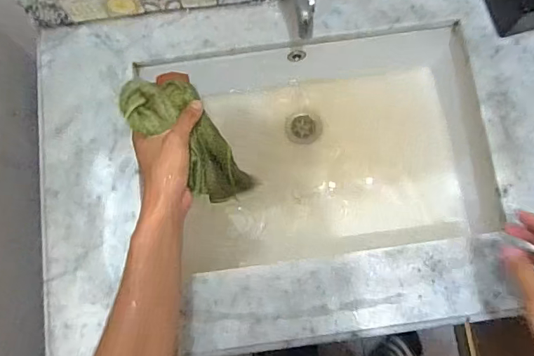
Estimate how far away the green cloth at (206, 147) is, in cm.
51.9
